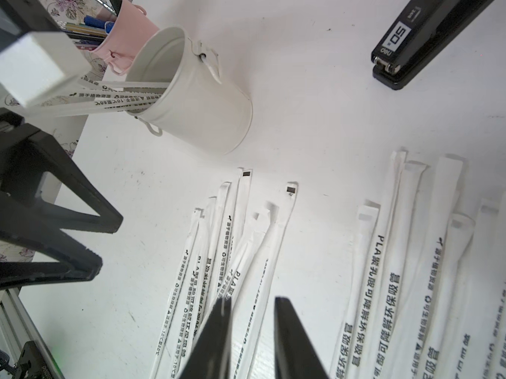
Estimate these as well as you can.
does the tool need to go right to center on the pink cup

No.

After going 200 mm forward, am I still short of the pink cup?

Yes.

Please report the up or down distance, in the wrist camera image, between the gripper's pointing line and the pink cup.

94 mm up.

